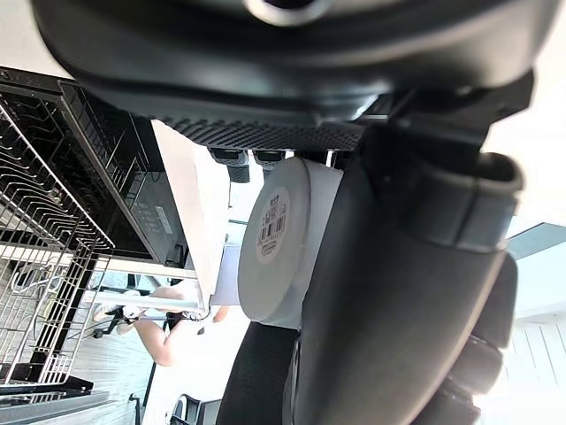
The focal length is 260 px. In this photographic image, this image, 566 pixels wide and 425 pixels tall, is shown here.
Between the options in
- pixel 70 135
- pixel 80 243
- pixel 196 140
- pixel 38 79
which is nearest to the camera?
pixel 196 140

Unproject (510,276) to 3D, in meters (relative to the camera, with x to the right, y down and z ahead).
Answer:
(0.058, 0.014, 0.070)

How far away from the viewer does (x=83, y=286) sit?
64.1 cm

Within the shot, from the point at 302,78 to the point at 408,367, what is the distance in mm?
58

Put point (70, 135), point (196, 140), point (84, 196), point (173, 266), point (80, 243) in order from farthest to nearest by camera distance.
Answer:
point (173, 266)
point (80, 243)
point (84, 196)
point (70, 135)
point (196, 140)

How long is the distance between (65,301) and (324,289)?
30.56 inches

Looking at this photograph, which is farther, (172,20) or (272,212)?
(272,212)

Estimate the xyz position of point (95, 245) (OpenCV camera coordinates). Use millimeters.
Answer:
(-503, 50, 657)

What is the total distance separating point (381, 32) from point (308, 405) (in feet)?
0.24

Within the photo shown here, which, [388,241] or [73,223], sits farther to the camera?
[73,223]

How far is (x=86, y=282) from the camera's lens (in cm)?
64.9

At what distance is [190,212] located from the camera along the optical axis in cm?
41.3

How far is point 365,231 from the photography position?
0.05m

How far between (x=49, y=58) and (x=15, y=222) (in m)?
0.49

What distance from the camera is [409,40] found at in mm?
39

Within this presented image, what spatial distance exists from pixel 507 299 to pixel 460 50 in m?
0.06

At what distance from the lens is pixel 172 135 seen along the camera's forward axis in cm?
28.0

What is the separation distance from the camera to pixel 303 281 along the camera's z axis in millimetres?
85

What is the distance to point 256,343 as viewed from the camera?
153 mm

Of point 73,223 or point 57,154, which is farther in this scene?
point 73,223

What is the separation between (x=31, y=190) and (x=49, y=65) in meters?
0.32

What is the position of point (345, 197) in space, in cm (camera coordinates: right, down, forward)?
(1.2, -0.6, 6.0)

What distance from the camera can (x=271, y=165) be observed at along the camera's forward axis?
134mm
